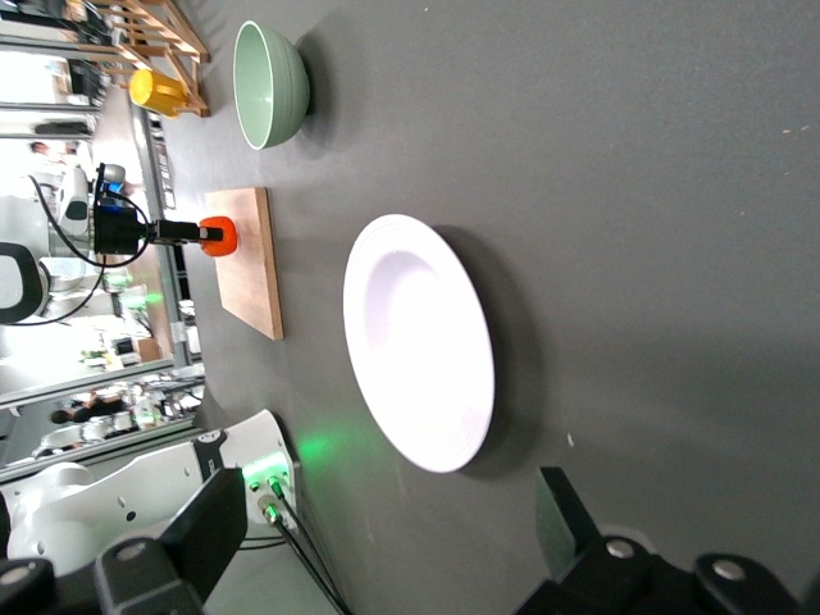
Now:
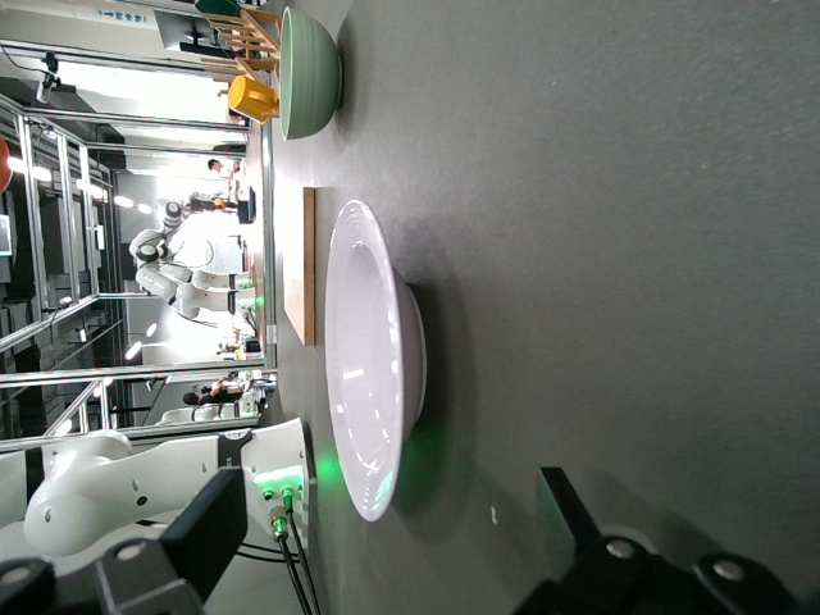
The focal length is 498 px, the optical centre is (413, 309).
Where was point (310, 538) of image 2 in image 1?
[300, 518]
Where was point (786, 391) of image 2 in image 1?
[797, 329]
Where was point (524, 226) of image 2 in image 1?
[585, 237]
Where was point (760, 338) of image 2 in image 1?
[780, 303]
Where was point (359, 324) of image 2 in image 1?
[385, 316]
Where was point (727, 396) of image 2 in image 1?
[761, 335]
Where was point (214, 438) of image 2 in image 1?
[188, 445]
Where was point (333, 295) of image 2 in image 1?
[355, 293]
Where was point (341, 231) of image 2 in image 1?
[368, 240]
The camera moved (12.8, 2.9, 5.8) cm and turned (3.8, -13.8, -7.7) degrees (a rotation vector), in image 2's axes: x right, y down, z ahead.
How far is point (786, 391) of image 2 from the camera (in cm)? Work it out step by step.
In image 1: (797, 329)
Lens distortion: small
Corrected for the turn = (797, 329) rotated by (-3.8, 13.8, 7.7) degrees = (1032, 448)
Shift in x = 1032 - 786 = 246 px
Pixels from centre = 1032 - 413 = 619 px
Depth = (focal length * move right - pixels from centre * move ahead) / shift = (498 * 12.8 - 619 * 5.8) / 246 = (6374.4 - 3590.2) / 246 = 2784.2 / 246 = 11.3 cm
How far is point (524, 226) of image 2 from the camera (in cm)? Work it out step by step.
In image 1: (585, 237)
Lens distortion: small
Corrected for the turn = (585, 237) rotated by (-3.8, 13.8, 7.7) degrees = (740, 299)
Shift in x = 740 - 524 = 216 px
Pixels from centre = 740 - 413 = 327 px
Depth = (focal length * move right - pixels from centre * move ahead) / shift = (498 * 12.8 - 327 * 5.8) / 216 = (6374.4 - 1896.6) / 216 = 4477.8 / 216 = 20.7 cm
